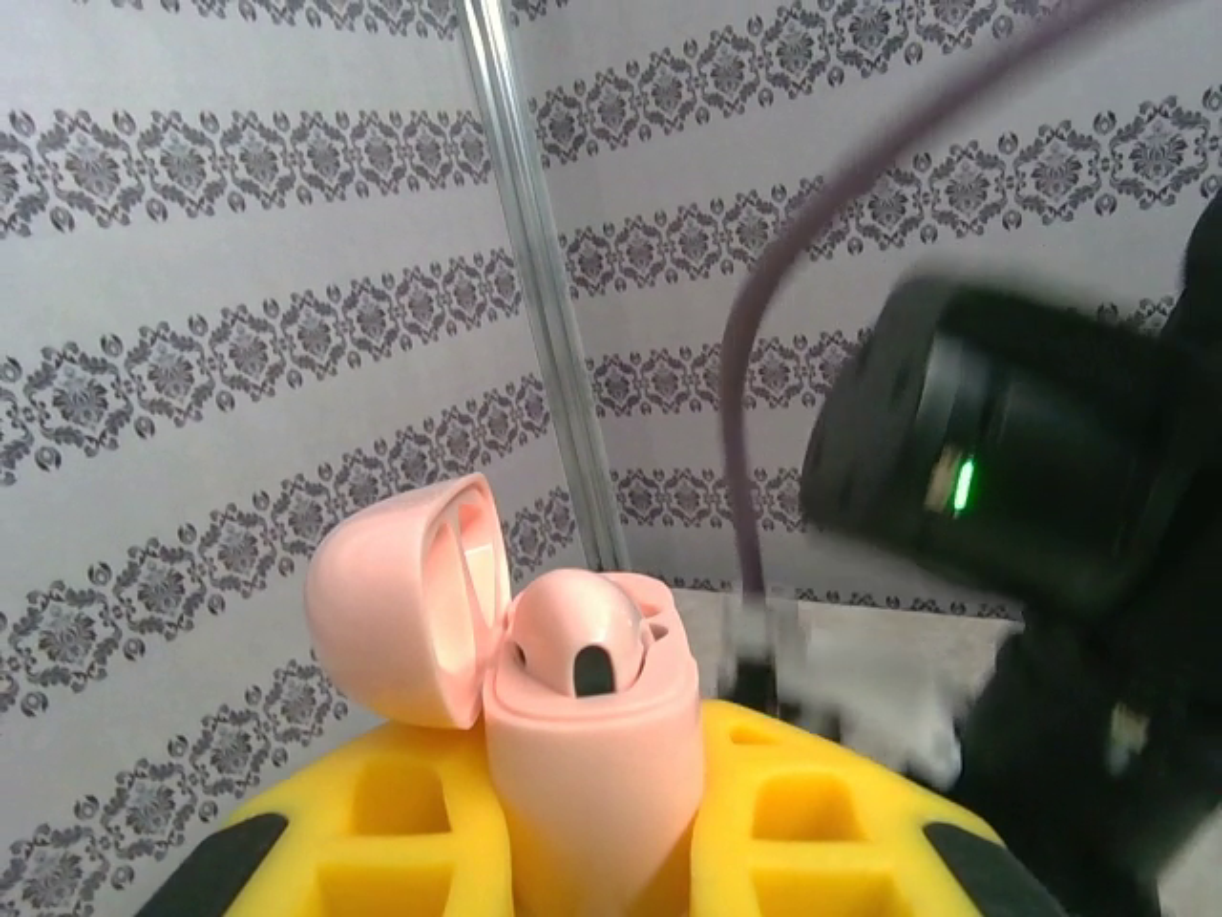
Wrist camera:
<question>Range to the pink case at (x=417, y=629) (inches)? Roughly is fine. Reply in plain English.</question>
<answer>The camera sees the pink case at (x=417, y=629) at a depth of 3 in.</answer>
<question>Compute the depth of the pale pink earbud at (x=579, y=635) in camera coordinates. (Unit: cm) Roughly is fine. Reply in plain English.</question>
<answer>The distance from the camera to the pale pink earbud at (x=579, y=635) is 7 cm.</answer>
